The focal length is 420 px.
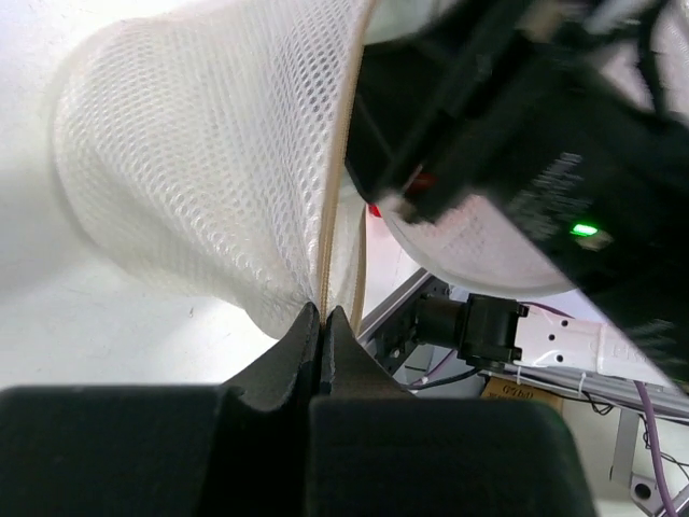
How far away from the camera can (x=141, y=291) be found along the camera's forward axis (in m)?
0.254

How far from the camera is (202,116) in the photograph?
17.7 cm

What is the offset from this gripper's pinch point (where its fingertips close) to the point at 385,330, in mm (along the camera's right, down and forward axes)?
(56, 62, 343)

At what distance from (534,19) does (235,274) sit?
0.126 m

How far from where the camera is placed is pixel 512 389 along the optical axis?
0.861m

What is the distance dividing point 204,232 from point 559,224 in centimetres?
12.8

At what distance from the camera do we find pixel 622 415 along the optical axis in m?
0.760

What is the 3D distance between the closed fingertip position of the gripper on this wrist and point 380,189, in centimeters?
5.4

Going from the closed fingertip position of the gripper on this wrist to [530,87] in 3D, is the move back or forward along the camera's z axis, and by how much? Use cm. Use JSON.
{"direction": "back", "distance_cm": 2.9}

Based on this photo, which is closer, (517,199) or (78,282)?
(517,199)

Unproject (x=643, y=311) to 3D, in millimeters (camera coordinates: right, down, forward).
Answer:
(95, 16, 132)

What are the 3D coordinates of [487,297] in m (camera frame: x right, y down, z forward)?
(0.169, 0.043, 0.494)

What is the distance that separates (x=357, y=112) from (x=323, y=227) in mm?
66

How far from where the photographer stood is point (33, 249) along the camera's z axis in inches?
8.11

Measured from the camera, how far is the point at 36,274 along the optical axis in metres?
0.208

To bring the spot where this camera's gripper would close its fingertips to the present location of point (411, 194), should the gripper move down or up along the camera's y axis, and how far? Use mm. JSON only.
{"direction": "up", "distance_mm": 43}

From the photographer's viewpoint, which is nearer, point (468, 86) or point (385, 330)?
point (468, 86)

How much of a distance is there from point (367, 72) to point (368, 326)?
33.9 centimetres

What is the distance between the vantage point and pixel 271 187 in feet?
0.490

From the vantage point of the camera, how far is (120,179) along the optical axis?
187 mm

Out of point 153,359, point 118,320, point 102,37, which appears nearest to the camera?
point 102,37

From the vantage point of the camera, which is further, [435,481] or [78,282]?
[78,282]

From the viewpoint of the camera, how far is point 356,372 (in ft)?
0.281

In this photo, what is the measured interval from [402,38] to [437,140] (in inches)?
1.59

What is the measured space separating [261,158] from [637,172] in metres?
0.121

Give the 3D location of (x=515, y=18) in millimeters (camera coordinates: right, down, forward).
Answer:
(47, -66, 114)

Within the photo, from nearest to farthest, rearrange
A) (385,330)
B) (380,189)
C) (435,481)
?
(435,481) < (380,189) < (385,330)
